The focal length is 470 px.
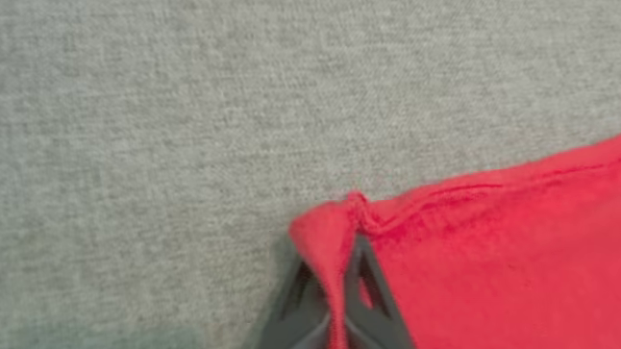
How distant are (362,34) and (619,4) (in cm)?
9.6

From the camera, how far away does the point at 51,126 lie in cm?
9.4

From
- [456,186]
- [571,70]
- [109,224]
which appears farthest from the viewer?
[571,70]

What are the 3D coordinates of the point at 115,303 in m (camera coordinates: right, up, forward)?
(-0.036, -0.024, 0.085)

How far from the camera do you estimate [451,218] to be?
11.2 centimetres

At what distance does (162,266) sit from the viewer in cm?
9.0

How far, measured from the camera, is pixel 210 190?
9.7cm

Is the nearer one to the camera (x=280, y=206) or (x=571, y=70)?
(x=280, y=206)

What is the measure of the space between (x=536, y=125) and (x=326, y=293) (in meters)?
0.080

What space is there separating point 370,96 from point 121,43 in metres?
0.058

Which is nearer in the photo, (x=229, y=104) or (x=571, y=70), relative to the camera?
(x=229, y=104)

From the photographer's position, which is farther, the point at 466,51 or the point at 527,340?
the point at 466,51

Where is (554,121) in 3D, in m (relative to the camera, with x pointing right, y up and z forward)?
(0.067, 0.015, 0.129)

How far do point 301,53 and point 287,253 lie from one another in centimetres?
4.9

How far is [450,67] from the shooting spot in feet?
0.413

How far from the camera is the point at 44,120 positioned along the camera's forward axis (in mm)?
94

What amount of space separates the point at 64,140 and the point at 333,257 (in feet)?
0.190

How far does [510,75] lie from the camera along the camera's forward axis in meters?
0.131

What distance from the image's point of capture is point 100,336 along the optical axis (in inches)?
3.25

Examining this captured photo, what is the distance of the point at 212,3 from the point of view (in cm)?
11.5

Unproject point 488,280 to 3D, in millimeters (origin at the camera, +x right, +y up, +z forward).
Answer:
(42, -25, 108)

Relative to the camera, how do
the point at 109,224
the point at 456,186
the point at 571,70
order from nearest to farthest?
the point at 109,224, the point at 456,186, the point at 571,70

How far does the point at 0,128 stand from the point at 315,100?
6.5 cm
